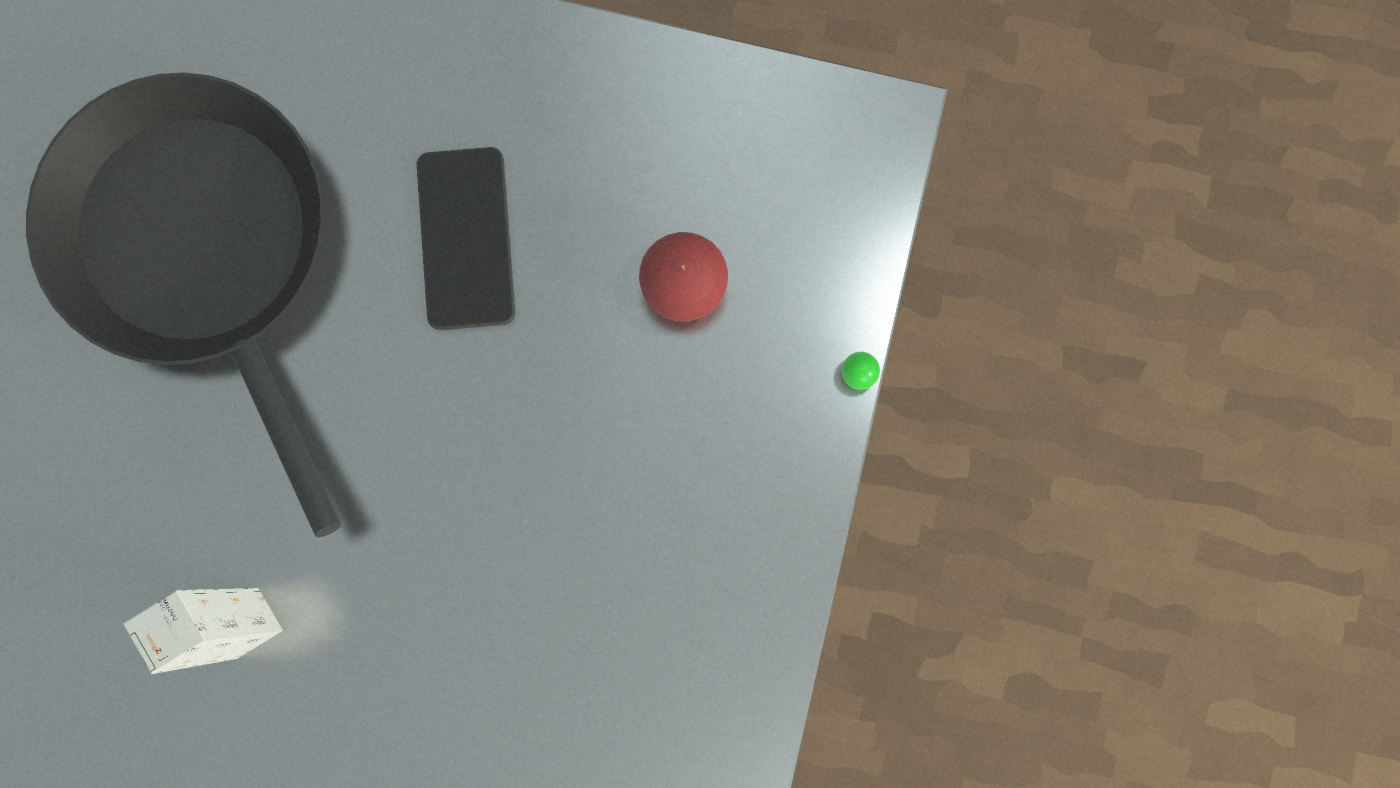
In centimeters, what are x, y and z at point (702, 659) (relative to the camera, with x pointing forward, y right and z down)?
(130.5, 0.2, 21.5)

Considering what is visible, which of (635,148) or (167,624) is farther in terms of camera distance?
(635,148)

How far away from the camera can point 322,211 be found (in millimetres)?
1299

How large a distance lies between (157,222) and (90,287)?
7.6cm

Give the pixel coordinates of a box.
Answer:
(201, 627)

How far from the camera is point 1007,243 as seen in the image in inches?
79.53

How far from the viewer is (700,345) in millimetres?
1334

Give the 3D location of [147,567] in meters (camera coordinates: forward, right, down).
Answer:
(1.312, -0.449, 0.141)

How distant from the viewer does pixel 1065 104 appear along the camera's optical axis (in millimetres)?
2040

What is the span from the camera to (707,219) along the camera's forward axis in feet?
4.42

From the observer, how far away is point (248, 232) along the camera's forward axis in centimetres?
133.9

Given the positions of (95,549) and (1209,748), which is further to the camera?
(1209,748)

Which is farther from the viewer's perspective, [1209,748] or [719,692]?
[1209,748]

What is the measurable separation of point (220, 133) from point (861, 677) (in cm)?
102.2

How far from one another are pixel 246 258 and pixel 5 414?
23.4 centimetres

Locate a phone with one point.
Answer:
(465, 238)

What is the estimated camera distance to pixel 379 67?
4.460 feet

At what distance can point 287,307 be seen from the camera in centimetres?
129.1

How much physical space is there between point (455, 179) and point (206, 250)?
21.4 centimetres
